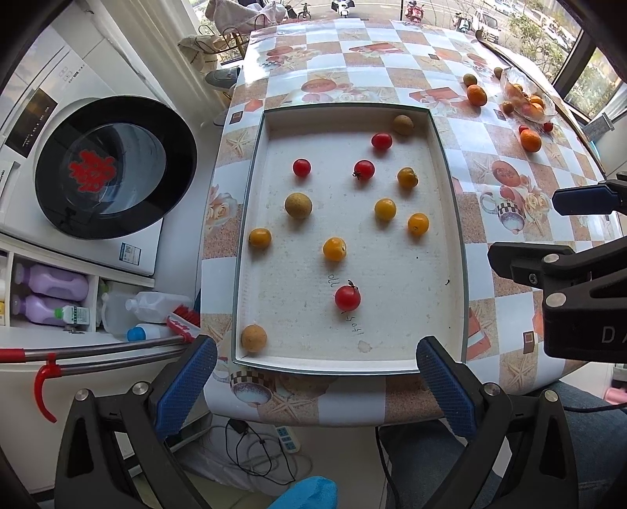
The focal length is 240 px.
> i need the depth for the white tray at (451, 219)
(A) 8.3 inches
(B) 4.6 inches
A
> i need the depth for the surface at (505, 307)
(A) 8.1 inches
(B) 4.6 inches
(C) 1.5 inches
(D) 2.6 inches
A
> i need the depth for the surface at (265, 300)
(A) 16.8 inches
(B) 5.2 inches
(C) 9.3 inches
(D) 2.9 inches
C
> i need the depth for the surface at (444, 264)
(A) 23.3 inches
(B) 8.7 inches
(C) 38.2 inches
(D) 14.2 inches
B
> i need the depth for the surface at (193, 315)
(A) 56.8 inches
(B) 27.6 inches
B
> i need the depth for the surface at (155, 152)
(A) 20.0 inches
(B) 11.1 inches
A
